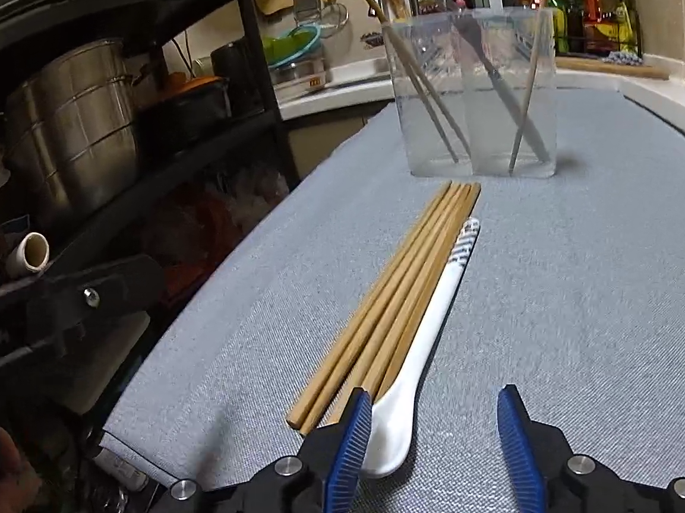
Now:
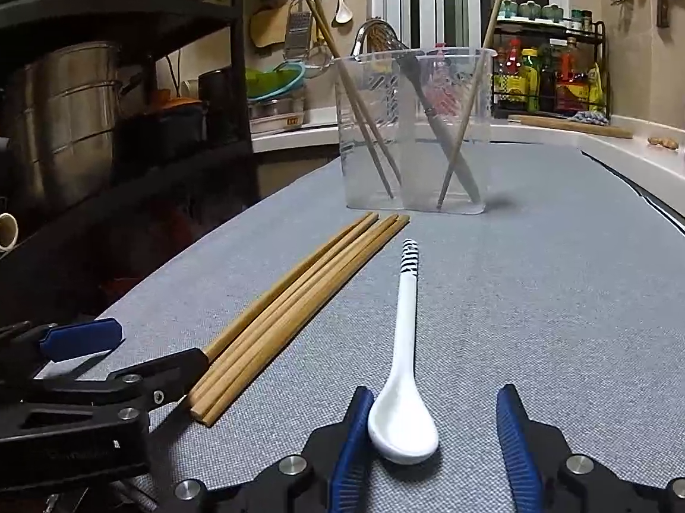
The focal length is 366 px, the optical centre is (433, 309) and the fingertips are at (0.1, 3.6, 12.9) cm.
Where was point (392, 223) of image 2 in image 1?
[468, 193]
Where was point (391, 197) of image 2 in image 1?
[456, 162]
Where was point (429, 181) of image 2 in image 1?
[493, 143]
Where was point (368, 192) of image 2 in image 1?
[427, 157]
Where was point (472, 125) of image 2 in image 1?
[536, 87]
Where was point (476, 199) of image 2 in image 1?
[546, 161]
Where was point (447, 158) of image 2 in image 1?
[515, 123]
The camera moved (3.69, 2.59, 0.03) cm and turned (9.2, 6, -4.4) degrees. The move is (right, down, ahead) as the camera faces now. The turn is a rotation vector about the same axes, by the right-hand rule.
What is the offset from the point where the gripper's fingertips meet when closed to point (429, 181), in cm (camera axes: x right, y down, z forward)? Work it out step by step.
In image 1: (493, 143)
Lens distortion: too large to triangulate
Estimated depth ≈ 32.6 cm
Right of the camera ≈ -0.4 cm
Down from the camera ≈ -11.8 cm
Offset = (right, down, depth) - fingertips = (-0.4, -11.8, 32.6) - (0.1, 3.6, 12.9) = (-0.5, -15.4, 19.7) cm
Between the fingers? no
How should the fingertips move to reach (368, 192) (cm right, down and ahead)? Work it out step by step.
In image 1: (427, 157)
Lens distortion: too large to triangulate
Estimated depth ≈ 34.2 cm
Right of the camera ≈ -6.4 cm
Down from the camera ≈ -11.4 cm
Offset = (right, down, depth) - fingertips = (-6.4, -11.4, 34.2) - (0.1, 3.6, 12.9) = (-6.5, -15.0, 21.3) cm
Between the fingers? no
